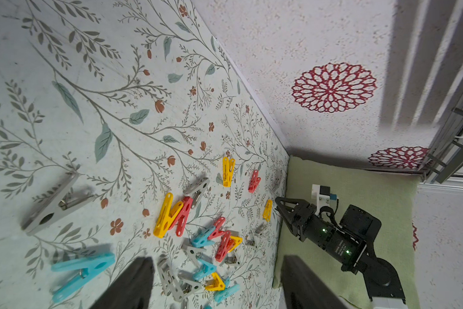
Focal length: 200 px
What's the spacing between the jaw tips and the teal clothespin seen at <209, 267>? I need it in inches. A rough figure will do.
Estimated at 12in.
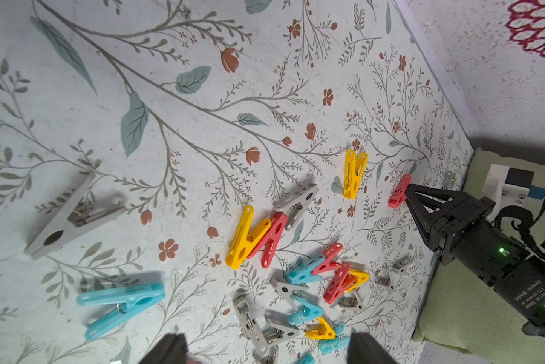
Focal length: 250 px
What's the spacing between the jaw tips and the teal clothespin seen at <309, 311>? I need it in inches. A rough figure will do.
Estimated at 9in.
